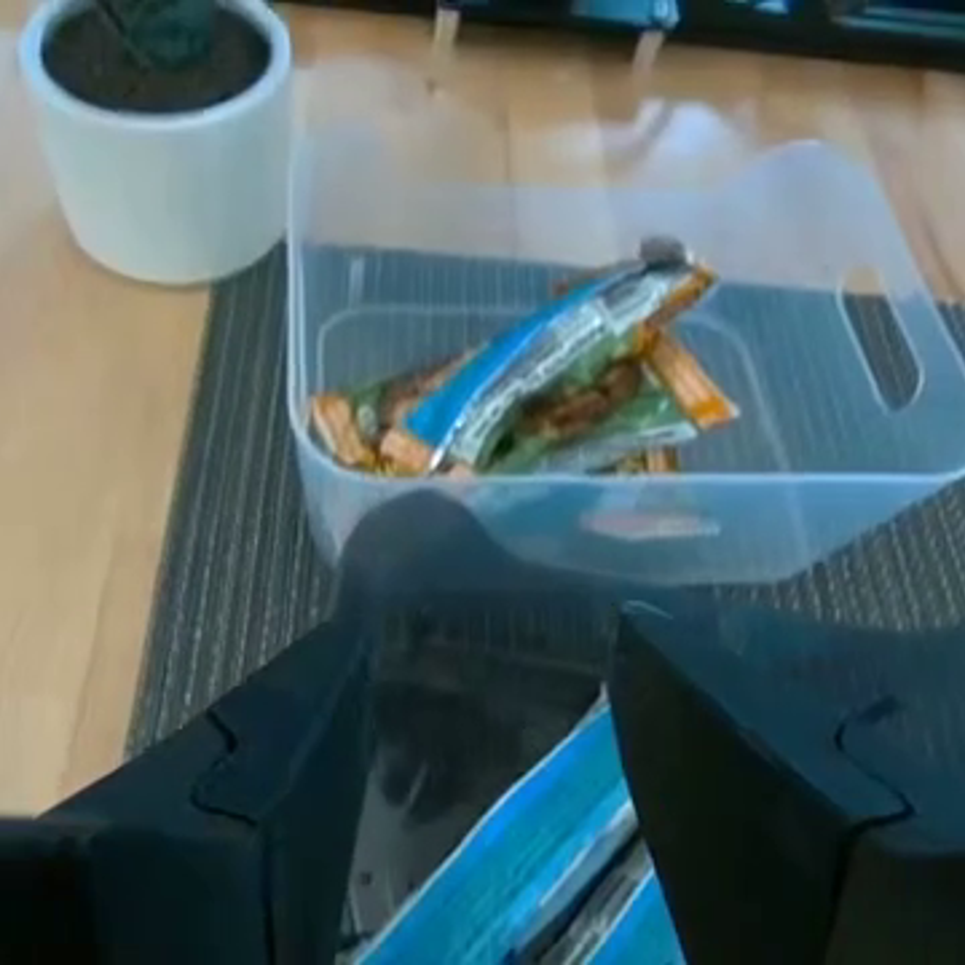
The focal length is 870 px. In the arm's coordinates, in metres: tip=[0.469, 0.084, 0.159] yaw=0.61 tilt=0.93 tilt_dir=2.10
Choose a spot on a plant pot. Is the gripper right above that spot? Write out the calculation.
Plant pot: pixel (156, 121)
Where the gripper would land: (363, 869)
Gap right in the image ≈ -0.077 m
Gap up in the image ≈ 0.213 m
Image right, in the arm's axes = (cos(yaw), sin(yaw)) = (cos(0.61), sin(0.61)) = (0.820, 0.573)
Image up, in the arm's axes = (-sin(yaw), cos(yaw)) = (-0.573, 0.820)
Move = gap right × image right + gap up × image up = -0.077 × (0.820, 0.573) + 0.213 × (-0.573, 0.820) = (-0.185, 0.131) m
Goal = tip + move = (0.469, 0.084) + (-0.185, 0.131) = (0.284, 0.215) m
Distance to move = √((-0.185)² + 0.131²) = 0.227 m
Lined up (within 0.02 m)? 0.227 ≥ 0.02, so no
